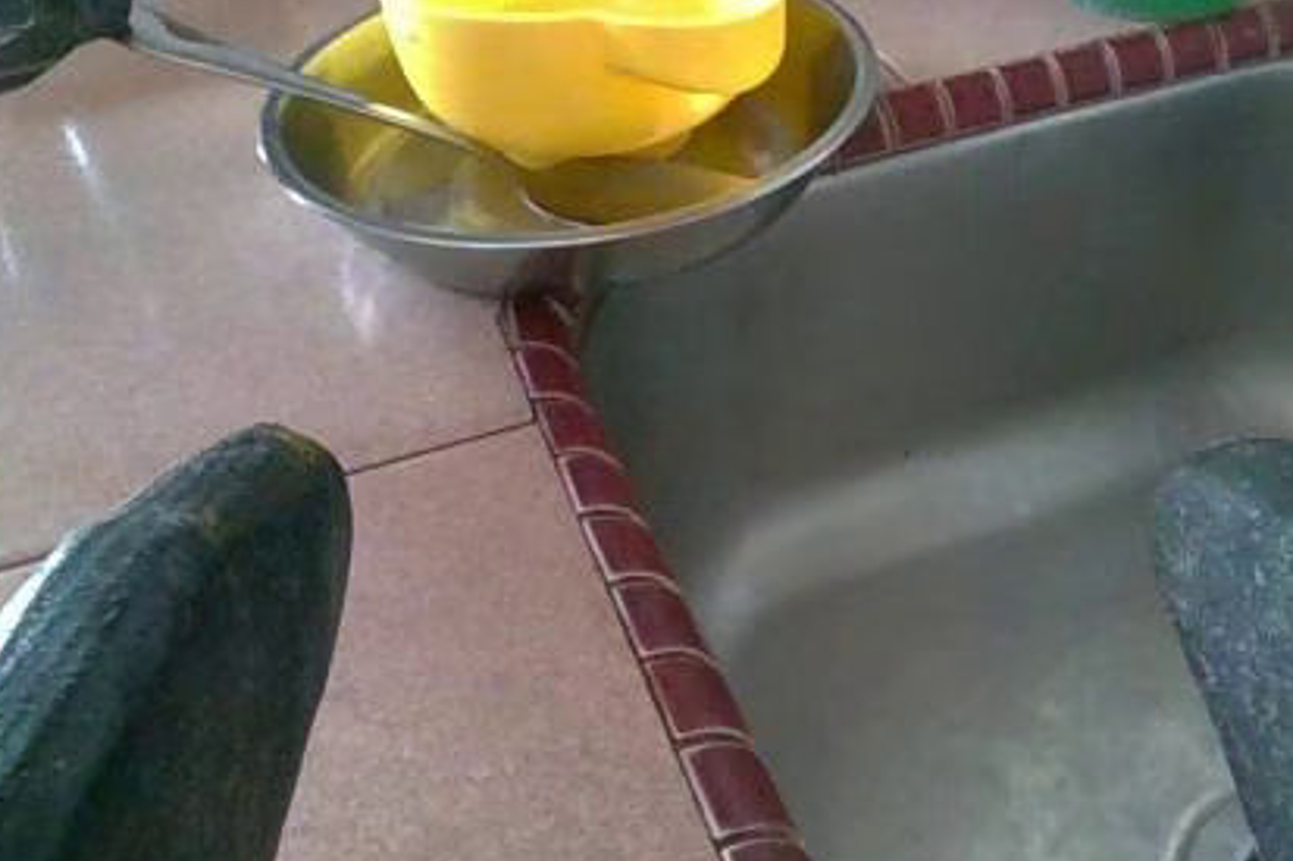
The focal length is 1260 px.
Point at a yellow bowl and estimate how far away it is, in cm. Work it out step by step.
Location: (568, 17)
Edge pixels: (386, 20), (784, 20)
Apparent size = 784 - 386 = 398 px
Physical size ~ 9.8 cm
Depth = focal length * physical size / apparent size = 1260 * 9.8 / 398 = 31.0 cm
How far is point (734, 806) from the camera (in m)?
0.206
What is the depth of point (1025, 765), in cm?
38.0
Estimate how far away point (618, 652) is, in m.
0.231
